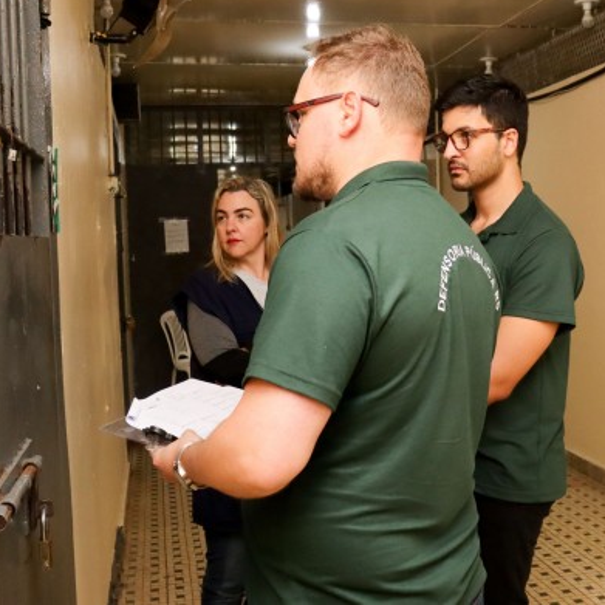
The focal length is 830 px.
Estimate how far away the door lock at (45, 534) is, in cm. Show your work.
Edges: (45, 500), (45, 568)
Actual span ≈ 10.3 cm
Span in pixels = 568 - 500 = 68 px
Depth = focal length × actual span / span in pixels = 830 × 10.3 / 68 = 125.7 cm
